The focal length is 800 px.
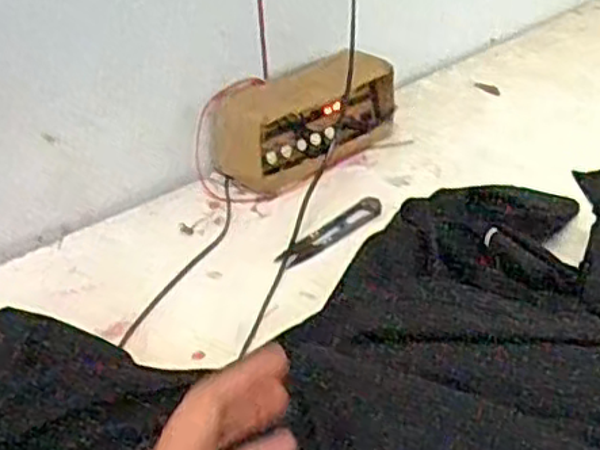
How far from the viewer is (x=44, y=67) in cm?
69.1

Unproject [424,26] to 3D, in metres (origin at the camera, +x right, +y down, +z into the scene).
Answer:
(0.147, -0.234, 0.943)

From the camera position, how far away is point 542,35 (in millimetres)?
1024

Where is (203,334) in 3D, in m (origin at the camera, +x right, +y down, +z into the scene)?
(-0.070, 0.079, 0.586)

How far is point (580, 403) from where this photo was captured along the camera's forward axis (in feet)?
1.387

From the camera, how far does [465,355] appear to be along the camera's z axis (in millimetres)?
445

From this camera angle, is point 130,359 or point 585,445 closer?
point 585,445

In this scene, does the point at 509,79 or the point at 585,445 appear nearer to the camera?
the point at 585,445

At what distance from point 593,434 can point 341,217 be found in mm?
320

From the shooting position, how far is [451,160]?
0.770 meters

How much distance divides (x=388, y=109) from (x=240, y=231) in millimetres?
219

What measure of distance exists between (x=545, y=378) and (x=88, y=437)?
28.6 centimetres

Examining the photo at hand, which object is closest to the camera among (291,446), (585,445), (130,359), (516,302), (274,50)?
(291,446)

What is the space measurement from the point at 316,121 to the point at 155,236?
18.9 centimetres

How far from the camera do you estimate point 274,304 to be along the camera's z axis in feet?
2.003

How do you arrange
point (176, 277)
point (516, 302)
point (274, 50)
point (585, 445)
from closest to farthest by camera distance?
point (585, 445), point (516, 302), point (176, 277), point (274, 50)

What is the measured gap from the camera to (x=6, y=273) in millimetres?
660

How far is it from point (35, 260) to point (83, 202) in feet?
0.321

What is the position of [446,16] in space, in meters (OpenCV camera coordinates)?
(0.179, -0.255, 0.978)

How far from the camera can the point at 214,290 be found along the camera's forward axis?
626mm

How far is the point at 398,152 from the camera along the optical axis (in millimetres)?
784

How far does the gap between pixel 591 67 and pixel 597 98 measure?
0.087 m

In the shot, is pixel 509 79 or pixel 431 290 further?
pixel 509 79
